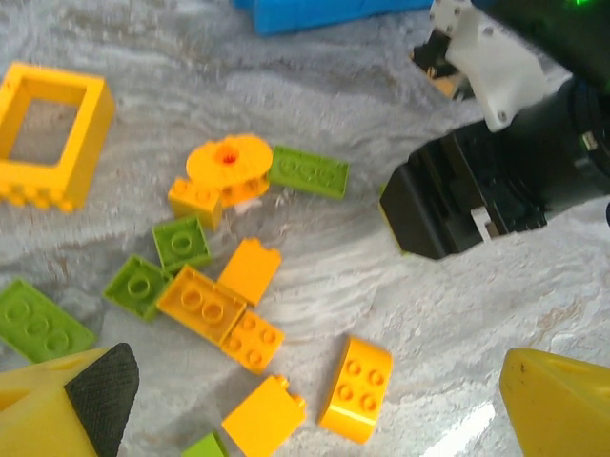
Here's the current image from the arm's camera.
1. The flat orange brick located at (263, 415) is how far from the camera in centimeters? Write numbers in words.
Twenty-one centimetres.
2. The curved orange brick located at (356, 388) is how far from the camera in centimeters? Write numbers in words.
Twenty-four centimetres.
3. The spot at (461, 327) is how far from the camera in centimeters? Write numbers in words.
Twenty-nine centimetres.
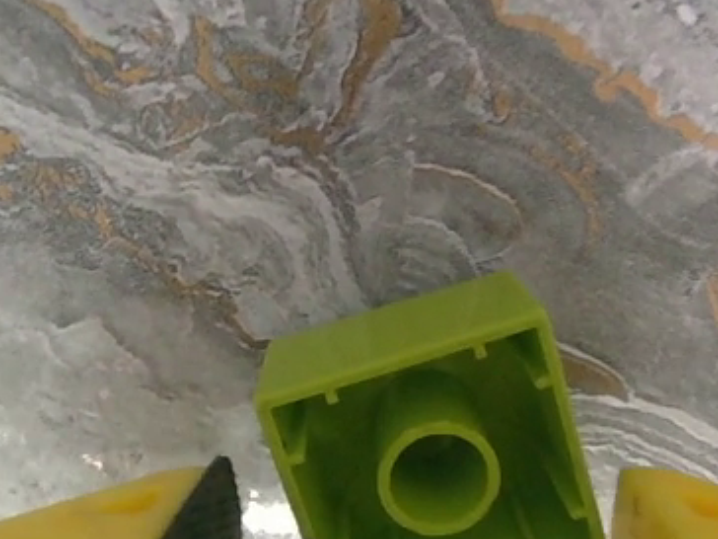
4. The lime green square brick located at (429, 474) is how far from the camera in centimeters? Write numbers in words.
Nine centimetres.
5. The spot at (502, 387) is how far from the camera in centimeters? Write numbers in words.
Nine centimetres.
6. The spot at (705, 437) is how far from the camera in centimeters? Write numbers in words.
Eleven centimetres.
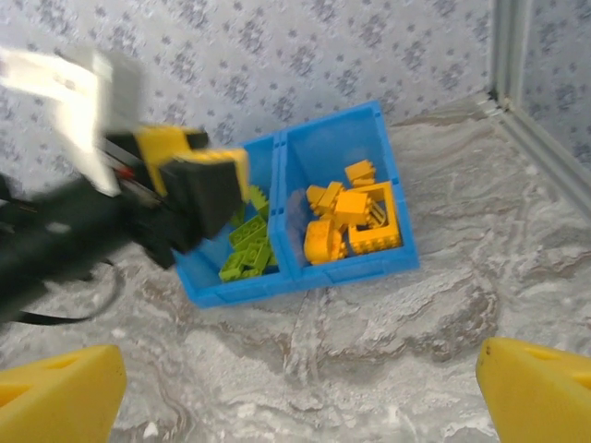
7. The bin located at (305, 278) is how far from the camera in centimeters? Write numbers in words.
Forty-five centimetres.
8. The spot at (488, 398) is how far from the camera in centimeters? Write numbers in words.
Nine centimetres.
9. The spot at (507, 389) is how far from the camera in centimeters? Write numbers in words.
Eight centimetres.
